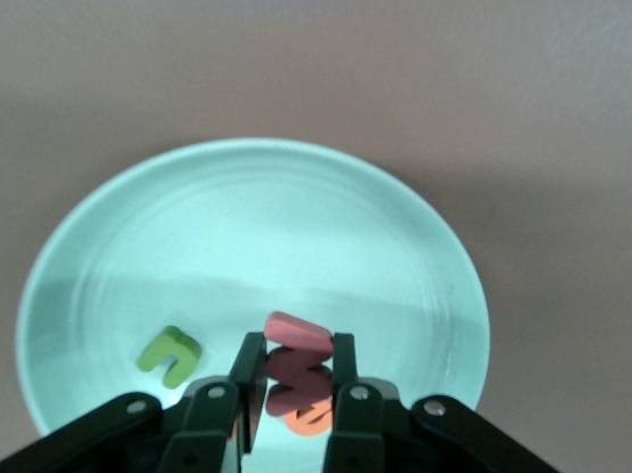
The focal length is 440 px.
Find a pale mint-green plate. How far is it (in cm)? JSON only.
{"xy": [215, 235], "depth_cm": 19.2}
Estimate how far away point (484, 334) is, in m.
0.190
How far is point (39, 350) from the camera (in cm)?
18.4
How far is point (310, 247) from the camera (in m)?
0.196
